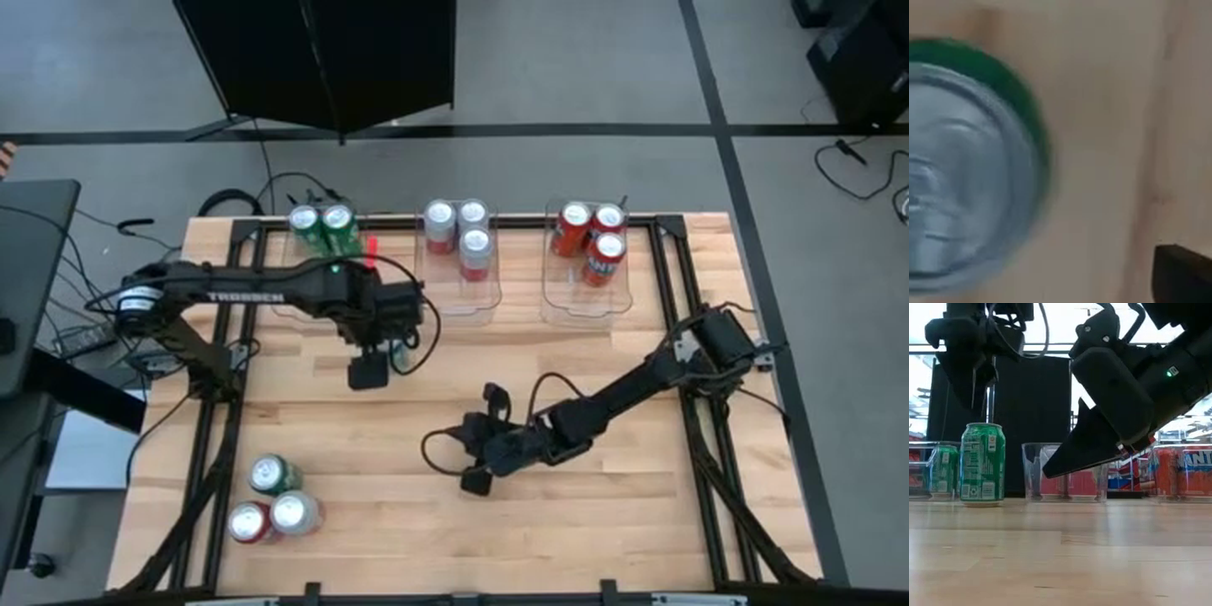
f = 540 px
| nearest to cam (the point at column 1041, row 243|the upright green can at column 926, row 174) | upright green can at column 926, row 174 |
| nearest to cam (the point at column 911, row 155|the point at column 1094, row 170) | point at column 911, row 155 |
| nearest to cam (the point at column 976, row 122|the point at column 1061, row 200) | point at column 976, row 122 |
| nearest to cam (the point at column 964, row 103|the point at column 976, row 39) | point at column 964, row 103 |
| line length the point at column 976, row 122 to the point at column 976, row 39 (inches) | 5 |
